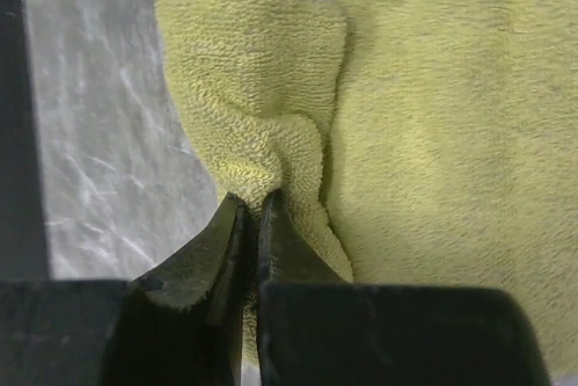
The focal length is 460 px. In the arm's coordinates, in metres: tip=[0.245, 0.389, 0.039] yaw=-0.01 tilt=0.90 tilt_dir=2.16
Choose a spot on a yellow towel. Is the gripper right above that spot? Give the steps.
Yellow towel: at (432, 89)
Spot straight below the gripper: (291, 187)
Offset right in the picture ≈ 0.050 m
Offset up in the picture ≈ 0.037 m
Picture right, in the arm's axes = (cos(yaw), sin(yaw)) = (cos(-0.01), sin(-0.01)) = (1.000, -0.010)
Picture up, in the arm's axes = (-sin(yaw), cos(yaw)) = (0.010, 1.000)
Move = offset right × picture right + offset up × picture up = 0.050 × (1.000, -0.010) + 0.037 × (0.010, 1.000) = (0.050, 0.036) m
New position = tip + move = (0.245, 0.389) + (0.050, 0.036) = (0.295, 0.425) m
Length of the move = √(0.050² + 0.036²) = 0.062 m
Lined up (within 0.02 m)? 0.062 ≥ 0.02, so no
